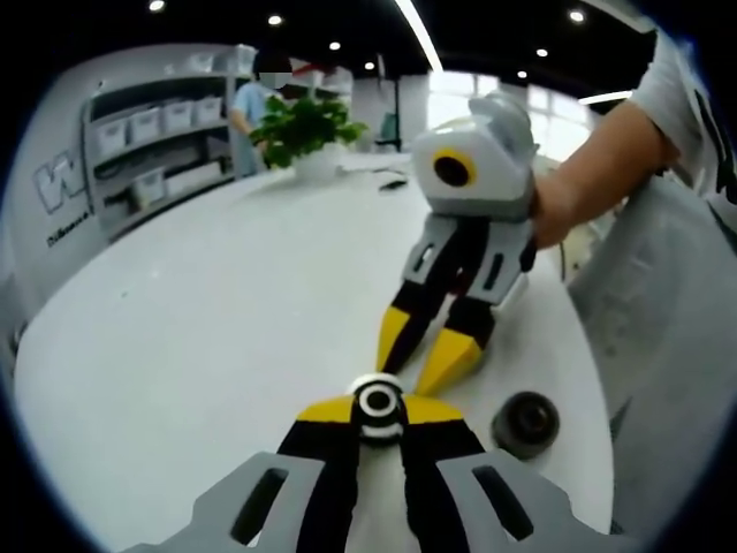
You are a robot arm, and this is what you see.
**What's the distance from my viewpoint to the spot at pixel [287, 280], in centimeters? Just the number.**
25.5

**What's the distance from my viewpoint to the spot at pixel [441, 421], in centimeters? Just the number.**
7.9

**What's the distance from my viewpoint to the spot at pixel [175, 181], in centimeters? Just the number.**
153.7

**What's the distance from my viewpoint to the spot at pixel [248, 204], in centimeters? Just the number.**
56.5

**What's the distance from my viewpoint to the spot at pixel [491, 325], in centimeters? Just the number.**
12.5

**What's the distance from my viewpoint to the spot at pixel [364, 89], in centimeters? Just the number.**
394.8

